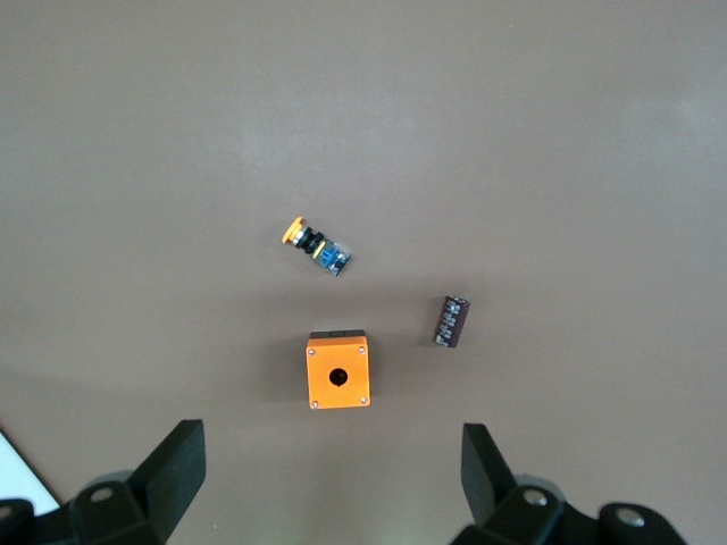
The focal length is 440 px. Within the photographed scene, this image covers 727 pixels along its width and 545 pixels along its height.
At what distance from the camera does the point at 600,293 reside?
581 millimetres

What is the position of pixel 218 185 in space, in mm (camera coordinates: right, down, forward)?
(-181, -109, 537)

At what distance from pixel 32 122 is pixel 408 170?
1.480 ft

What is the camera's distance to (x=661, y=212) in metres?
0.568

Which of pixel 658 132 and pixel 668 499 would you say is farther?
pixel 668 499

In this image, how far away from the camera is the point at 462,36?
0.522 meters

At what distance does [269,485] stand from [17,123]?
0.553 m

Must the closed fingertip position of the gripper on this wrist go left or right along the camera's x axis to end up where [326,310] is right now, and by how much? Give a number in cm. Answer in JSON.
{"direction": "left", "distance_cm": 4.0}

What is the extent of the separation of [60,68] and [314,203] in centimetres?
33.1

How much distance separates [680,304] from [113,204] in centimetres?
74.9

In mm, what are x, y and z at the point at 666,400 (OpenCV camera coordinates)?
(420, 177, 610)

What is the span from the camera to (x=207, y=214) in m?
0.541

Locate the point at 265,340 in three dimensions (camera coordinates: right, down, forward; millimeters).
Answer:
(-131, 85, 570)

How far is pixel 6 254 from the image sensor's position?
1.764ft

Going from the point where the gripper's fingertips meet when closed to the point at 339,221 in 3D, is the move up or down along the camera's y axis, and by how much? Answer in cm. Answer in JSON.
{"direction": "up", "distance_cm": 12.5}

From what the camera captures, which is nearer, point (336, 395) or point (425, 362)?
point (336, 395)

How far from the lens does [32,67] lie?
506 millimetres

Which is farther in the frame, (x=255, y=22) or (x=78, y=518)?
(x=255, y=22)

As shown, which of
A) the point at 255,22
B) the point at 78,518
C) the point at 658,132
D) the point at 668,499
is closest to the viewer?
the point at 78,518

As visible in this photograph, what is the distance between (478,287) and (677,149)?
30.8cm

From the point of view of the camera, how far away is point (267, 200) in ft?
1.779

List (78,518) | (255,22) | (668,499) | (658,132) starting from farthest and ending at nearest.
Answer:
(668,499), (658,132), (255,22), (78,518)

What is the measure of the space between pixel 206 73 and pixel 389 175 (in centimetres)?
24.8

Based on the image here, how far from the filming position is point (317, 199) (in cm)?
54.5

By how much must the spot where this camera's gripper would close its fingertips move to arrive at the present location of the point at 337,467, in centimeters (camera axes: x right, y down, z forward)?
(-2.8, 20.6, 43.9)

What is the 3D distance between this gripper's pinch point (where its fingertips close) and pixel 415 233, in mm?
415

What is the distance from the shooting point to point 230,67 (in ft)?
1.693
